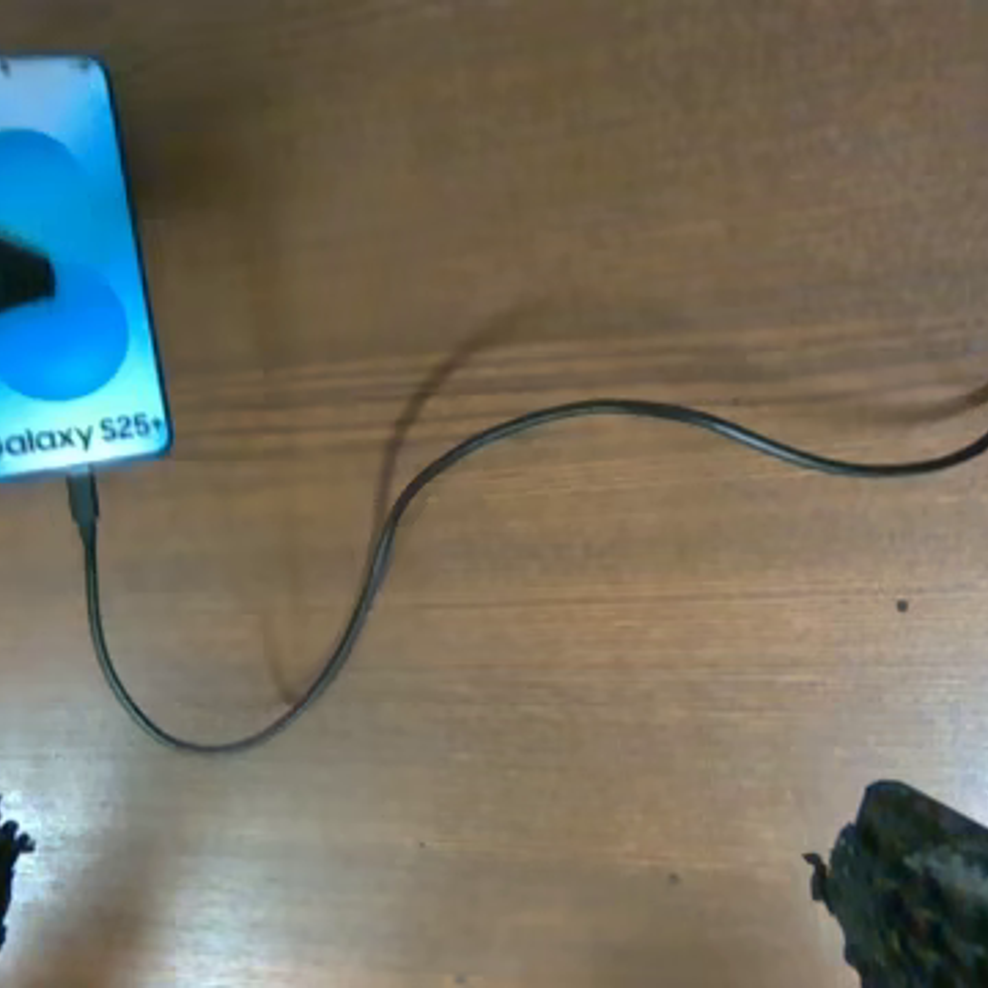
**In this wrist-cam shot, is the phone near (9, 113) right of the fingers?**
no

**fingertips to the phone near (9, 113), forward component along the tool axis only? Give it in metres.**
0.295

